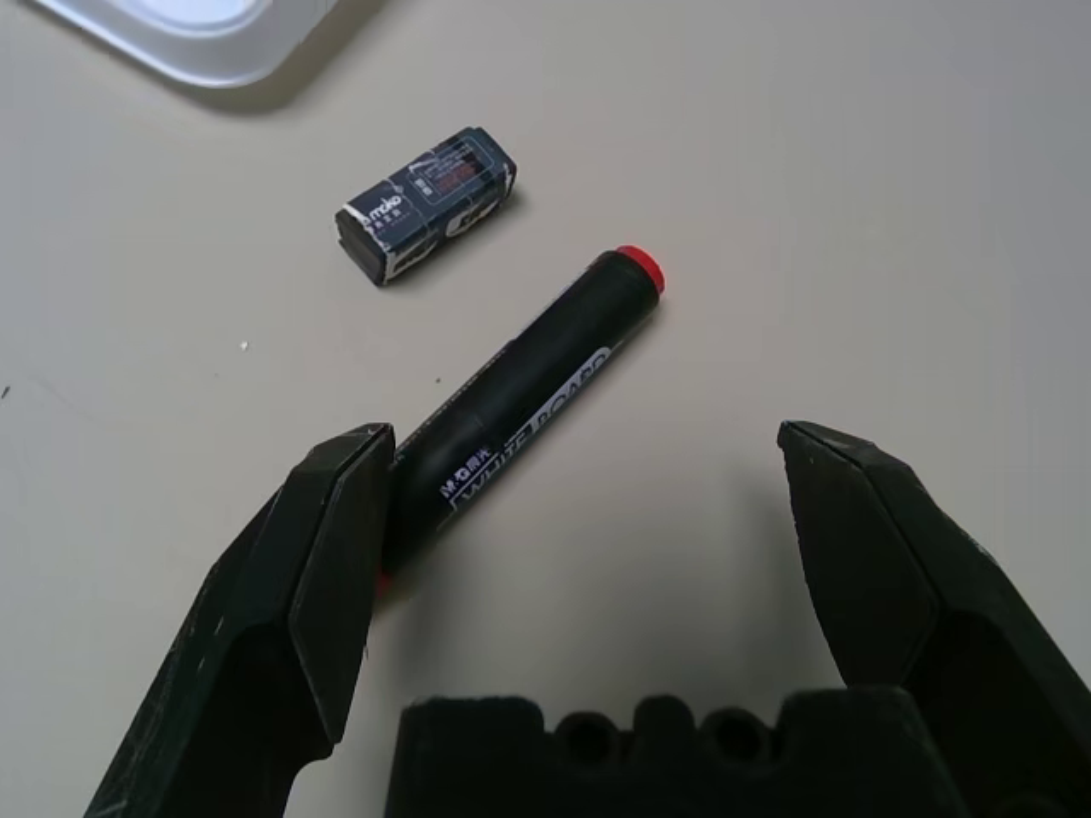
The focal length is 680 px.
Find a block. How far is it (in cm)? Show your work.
Position in the image: (425, 208)
Edge pixels: (349, 254), (503, 150)
Size in pixels = √((503 - 349)² + (254 - 150)²) = 186 px
True size ≈ 4.5 cm
Distance from the camera = focal length × true size / size in pixels = 680 × 4.5 / 186 = 16.5 cm
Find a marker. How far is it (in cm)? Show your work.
Position in the image: (512, 399)
Edge pixels: (479, 372), (537, 433)
Size in pixels = √((537 - 479)² + (433 - 372)²) = 84 px
True size ≈ 1.9 cm
Distance from the camera = focal length × true size / size in pixels = 680 × 1.9 / 84 = 15.4 cm
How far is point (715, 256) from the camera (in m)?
0.174
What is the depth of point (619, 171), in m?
0.176
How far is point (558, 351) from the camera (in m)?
0.148
